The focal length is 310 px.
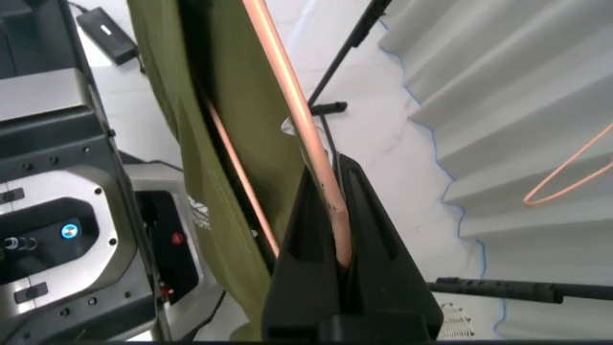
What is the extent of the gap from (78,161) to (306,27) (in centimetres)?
130.0

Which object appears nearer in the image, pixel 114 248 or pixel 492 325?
pixel 114 248

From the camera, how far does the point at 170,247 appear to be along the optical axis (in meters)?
0.794

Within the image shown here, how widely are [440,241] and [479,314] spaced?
13.53 inches

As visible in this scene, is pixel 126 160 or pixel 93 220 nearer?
pixel 93 220

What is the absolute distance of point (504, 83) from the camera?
1.118 meters

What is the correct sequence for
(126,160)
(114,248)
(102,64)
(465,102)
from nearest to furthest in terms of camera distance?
(114,248)
(126,160)
(102,64)
(465,102)

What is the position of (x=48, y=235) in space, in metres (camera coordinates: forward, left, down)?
(0.338, 0.283, 0.069)

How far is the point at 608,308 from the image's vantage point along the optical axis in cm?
95.8

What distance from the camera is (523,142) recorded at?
3.582 feet

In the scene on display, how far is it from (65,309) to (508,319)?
5.111ft

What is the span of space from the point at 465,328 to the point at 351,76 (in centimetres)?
109.6

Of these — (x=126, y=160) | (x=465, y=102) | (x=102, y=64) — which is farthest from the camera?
(x=465, y=102)

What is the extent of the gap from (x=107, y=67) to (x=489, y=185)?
1.485 meters

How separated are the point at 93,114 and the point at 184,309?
22.75 inches

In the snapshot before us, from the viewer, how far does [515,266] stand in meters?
1.218

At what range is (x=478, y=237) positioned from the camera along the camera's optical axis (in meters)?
1.290

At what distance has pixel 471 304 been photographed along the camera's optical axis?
1.304 meters

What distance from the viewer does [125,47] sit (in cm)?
111.2

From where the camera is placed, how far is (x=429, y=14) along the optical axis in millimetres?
1331

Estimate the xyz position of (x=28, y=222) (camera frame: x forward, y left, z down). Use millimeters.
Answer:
(331, 299, 55)

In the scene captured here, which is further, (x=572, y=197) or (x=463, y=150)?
(x=463, y=150)

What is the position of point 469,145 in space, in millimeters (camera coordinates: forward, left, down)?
(1262, -681, -112)
